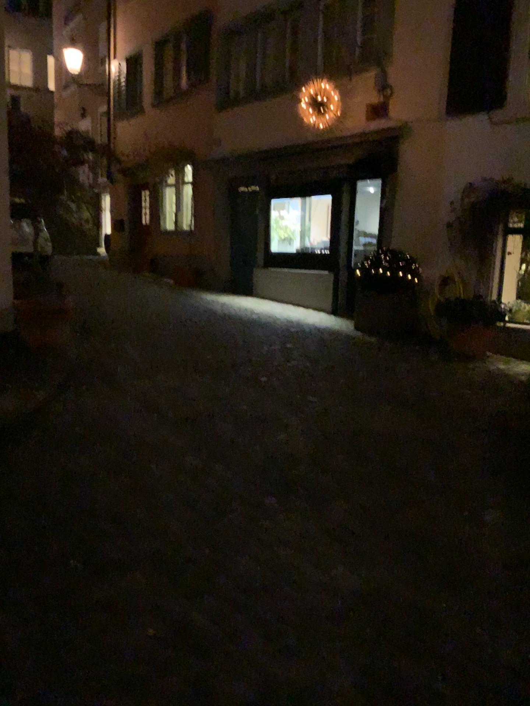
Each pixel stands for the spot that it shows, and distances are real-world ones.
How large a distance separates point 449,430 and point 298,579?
2237 millimetres

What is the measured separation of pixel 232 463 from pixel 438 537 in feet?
4.19

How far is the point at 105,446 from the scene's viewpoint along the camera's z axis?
3645 millimetres

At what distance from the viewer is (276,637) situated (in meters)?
2.01

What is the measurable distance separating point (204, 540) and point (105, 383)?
2.60m

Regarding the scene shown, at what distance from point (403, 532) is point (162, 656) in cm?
138

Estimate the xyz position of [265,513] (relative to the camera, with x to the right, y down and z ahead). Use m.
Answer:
(0.01, 0.84, 2.92)

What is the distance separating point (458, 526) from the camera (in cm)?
288

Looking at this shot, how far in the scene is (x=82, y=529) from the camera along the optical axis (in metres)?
2.65

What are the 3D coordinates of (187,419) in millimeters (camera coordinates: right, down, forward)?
(-552, 536, 4250)

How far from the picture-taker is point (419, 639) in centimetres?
204

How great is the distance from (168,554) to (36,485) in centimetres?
99

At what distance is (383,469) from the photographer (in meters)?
3.56

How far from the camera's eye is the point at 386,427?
4242mm

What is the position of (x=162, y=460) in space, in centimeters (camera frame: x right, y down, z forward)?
(-60, 69, 349)

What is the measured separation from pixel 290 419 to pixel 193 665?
2.57 meters

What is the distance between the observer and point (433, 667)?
1901 mm

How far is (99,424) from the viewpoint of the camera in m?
4.01
